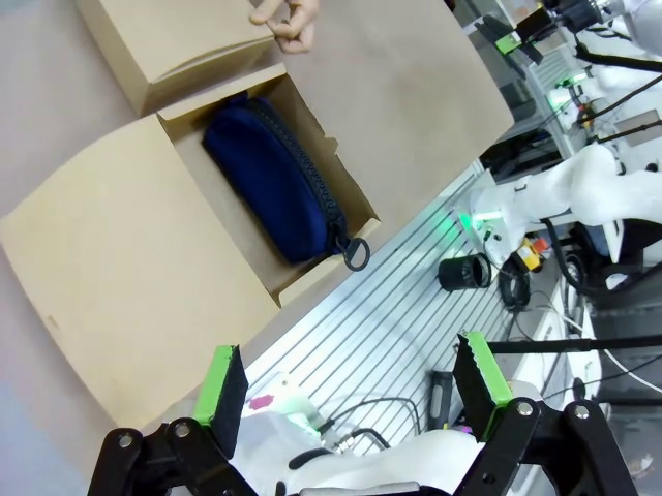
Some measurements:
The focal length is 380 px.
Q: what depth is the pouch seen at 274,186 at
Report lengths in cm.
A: 43.6 cm
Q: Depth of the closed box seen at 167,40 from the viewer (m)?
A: 0.343 m
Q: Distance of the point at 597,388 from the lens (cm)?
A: 122.1 cm
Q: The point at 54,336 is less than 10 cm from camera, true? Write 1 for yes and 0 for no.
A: 0
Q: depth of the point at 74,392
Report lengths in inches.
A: 12.9 in
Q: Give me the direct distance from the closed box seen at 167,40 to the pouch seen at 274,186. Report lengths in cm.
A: 21.6 cm
